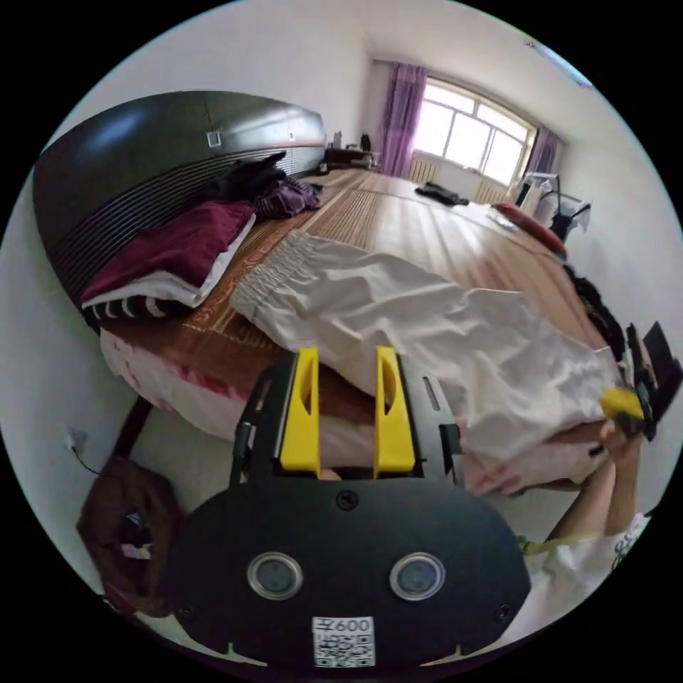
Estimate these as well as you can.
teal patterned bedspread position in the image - Can't see any teal patterned bedspread
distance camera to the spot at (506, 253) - 99.8 cm
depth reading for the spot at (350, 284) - 46.1 cm
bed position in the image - (427, 235)
